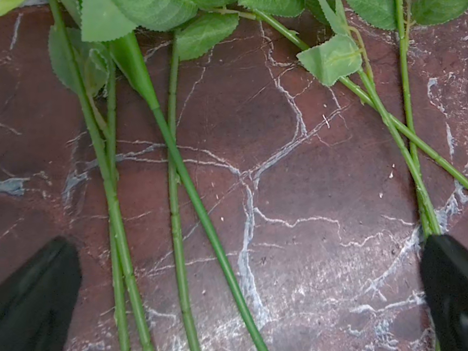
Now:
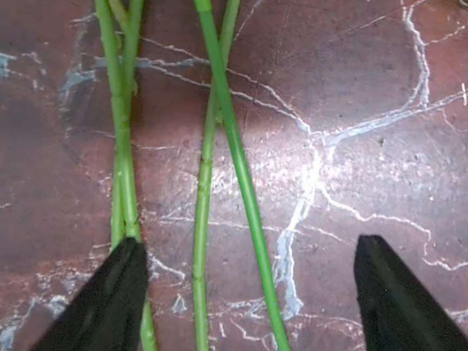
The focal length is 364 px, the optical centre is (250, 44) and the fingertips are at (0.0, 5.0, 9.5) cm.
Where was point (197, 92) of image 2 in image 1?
[160, 167]
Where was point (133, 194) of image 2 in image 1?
[127, 252]
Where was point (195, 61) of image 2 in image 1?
[155, 146]
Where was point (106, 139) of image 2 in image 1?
[100, 221]
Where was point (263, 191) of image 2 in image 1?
[219, 225]
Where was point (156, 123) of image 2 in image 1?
[136, 197]
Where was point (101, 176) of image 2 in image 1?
[100, 251]
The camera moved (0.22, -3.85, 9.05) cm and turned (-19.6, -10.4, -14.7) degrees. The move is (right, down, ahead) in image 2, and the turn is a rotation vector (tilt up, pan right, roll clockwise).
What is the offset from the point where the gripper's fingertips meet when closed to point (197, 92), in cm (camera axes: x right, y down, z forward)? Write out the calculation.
Same point in image 1: (160, 167)
Lens distortion: small, but non-square pixels can throw off triangulation
Depth ~ 15.2 cm
Right of the camera = (x - centre x) * depth / focal length = (197 - 250) * 15.2 / 364 = -2.2 cm
Down from the camera = (y - centre y) * depth / focal length = (92 - 44) * 15.2 / 364 = 2.0 cm
From the fingertips = (right, down, depth) - fingertips = (-2.2, 2.0, 15.2) - (0.0, 5.0, 9.5) = (-2.2, -3.0, 5.7) cm
Would closing now pinch that exact spot? no
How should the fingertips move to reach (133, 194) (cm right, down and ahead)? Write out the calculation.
Same point in image 1: (127, 252)
Lens distortion: small
Without the rotation = (127, 252) rotated by (19.6, 10.4, 14.7) degrees = (179, 81)
Shift in y = 81 - 194 = -113 px
Pixels from centre = 81 - 44 = 37 px
Depth = (focal length * move down - pixels from centre * move ahead) / shift = (364 * (-3.85) - 37 * 9.05) / (-113) = (-1401.4 - 334.85) / (-113) = -1736.25 / (-113) = 15.4 cm
Right of the camera ~ -5.0 cm
Down from the camera ~ 6.0 cm
From the fingertips = (right, down, depth) - fingertips = (-5.0, 6.0, 15.4) - (0.0, 5.0, 9.5) = (-5.0, 1.0, 5.9) cm
Would closing now pinch that exact spot? no
